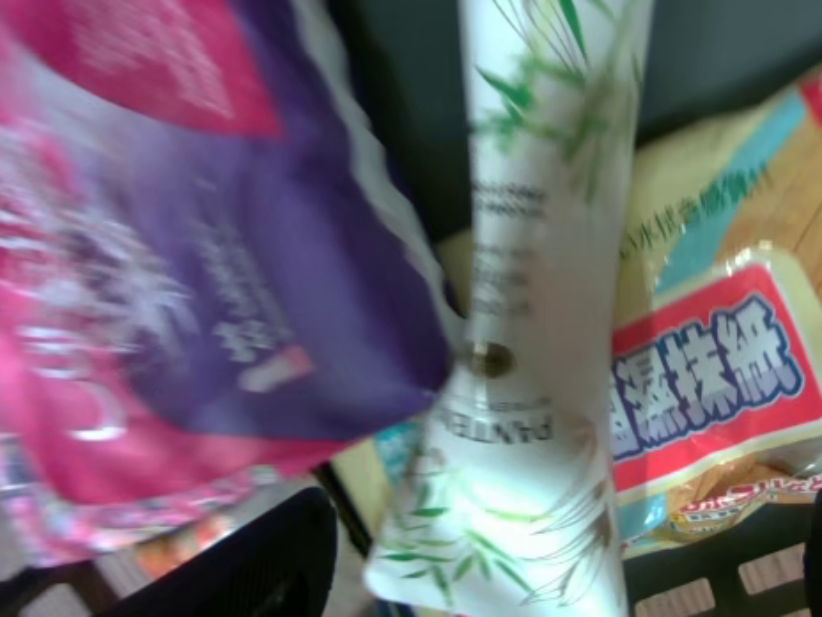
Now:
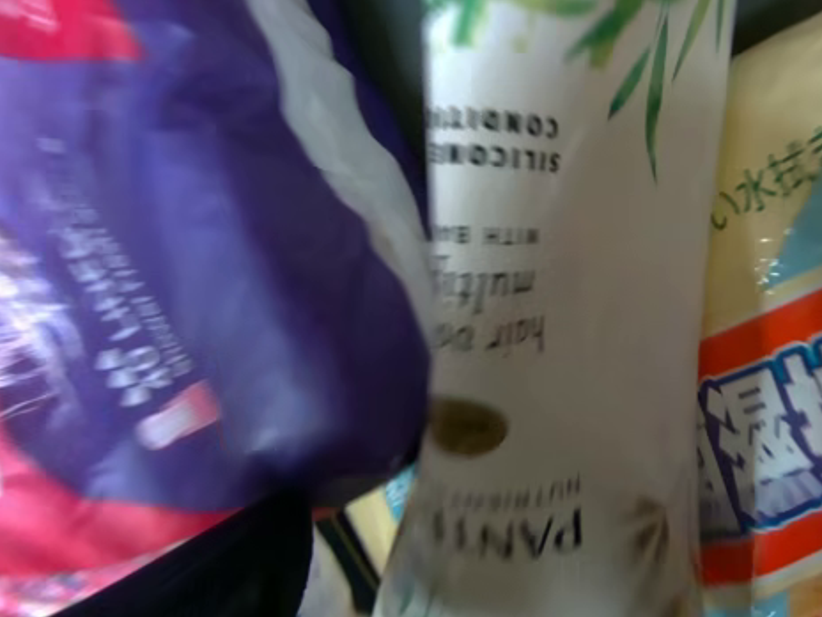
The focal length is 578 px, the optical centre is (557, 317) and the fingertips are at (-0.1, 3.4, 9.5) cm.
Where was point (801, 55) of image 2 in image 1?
[672, 156]
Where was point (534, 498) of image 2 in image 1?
[524, 406]
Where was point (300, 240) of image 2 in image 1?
[368, 252]
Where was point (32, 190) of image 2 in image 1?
[183, 213]
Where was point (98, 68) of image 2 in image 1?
[253, 143]
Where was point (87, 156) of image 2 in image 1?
[236, 197]
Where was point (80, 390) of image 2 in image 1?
[191, 354]
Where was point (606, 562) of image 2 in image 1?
[564, 449]
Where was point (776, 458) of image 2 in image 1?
[660, 401]
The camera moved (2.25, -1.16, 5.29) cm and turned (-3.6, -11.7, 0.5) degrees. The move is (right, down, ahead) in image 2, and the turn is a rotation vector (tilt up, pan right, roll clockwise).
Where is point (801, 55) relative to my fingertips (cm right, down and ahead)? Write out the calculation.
In image 1: (672, 156)
Lens distortion: small
Corrected for the turn = (672, 156) rotated by (3.6, 11.7, -0.5) degrees = (804, 102)
Shift in y = 102 - 55 = 47 px
Pixels from centre = 102 - 317 = -215 px
Depth = (focal length * move down - pixels from centre * move ahead) / shift = (578 * (-1.16) - (-215) * 5.29) / 47 = (-670.48 - (-1137.35)) / 47 = 466.87 / 47 = 9.9 cm
Right of the camera = (x - centre x) * depth / focal length = (801 - 557) * 9.9 / 578 = 4.2 cm
Down from the camera = (y - centre y) * depth / focal length = (55 - 317) * 9.9 / 578 = -4.5 cm
From the fingertips = (right, down, depth) - fingertips = (4.2, -4.5, 9.9) - (-0.1, 3.4, 9.5) = (4.3, -7.9, 0.4) cm
Between the fingers? no
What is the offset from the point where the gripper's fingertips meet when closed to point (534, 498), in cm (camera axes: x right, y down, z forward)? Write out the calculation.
In image 1: (524, 406)
Lens distortion: small
Corrected for the turn = (524, 406) rotated by (3.6, 11.7, -0.5) degrees = (643, 369)
Shift in y = 369 - 498 = -129 px
Pixels from centre = 369 - 317 = 52 px
Depth = (focal length * move down - pixels from centre * move ahead) / shift = (578 * (-1.16) - 52 * 5.29) / (-129) = (-670.48 - 275.08) / (-129) = -945.56 / (-129) = 7.3 cm
Right of the camera = (x - centre x) * depth / focal length = (534 - 557) * 7.3 / 578 = -0.3 cm
Down from the camera = (y - centre y) * depth / focal length = (498 - 317) * 7.3 / 578 = 2.3 cm
From the fingertips = (right, down, depth) - fingertips = (-0.3, 2.3, 7.3) - (-0.1, 3.4, 9.5) = (-0.2, -1.1, -2.2) cm
Between the fingers? no
